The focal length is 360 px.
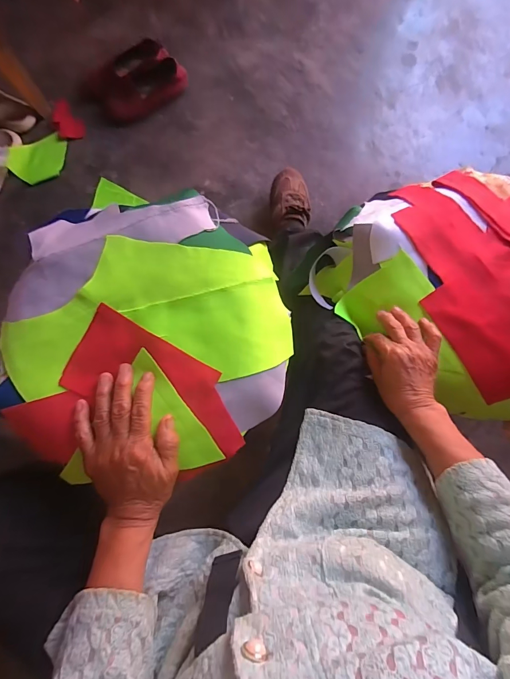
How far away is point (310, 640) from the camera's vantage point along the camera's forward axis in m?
0.238

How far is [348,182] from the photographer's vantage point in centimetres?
92.0

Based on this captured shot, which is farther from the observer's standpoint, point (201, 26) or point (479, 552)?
point (201, 26)

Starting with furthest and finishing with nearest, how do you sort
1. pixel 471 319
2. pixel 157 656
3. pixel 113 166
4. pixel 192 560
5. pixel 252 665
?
pixel 113 166 → pixel 471 319 → pixel 192 560 → pixel 157 656 → pixel 252 665

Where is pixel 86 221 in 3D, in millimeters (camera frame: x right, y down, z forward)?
(-199, -140, 426)

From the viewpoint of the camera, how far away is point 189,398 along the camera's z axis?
0.392 metres

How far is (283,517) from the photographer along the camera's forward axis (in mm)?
394

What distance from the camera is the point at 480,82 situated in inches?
37.73

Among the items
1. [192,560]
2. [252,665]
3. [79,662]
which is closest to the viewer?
[252,665]

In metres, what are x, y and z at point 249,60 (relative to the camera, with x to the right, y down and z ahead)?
(-0.014, -0.726, 0.936)

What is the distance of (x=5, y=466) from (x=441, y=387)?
36.62 inches

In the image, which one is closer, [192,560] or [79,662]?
[79,662]

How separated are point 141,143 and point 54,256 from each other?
23.51 inches

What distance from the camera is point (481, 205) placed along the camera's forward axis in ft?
1.741

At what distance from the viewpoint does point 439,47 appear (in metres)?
0.958

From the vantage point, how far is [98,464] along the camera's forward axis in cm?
36.4

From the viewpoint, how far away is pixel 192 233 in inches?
16.28

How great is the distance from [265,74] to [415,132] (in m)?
0.416

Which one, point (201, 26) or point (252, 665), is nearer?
point (252, 665)

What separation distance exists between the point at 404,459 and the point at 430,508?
0.194 feet

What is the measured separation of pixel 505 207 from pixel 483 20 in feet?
2.693

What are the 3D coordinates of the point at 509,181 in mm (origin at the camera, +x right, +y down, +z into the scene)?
(394, -245, 557)

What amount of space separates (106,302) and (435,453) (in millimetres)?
411
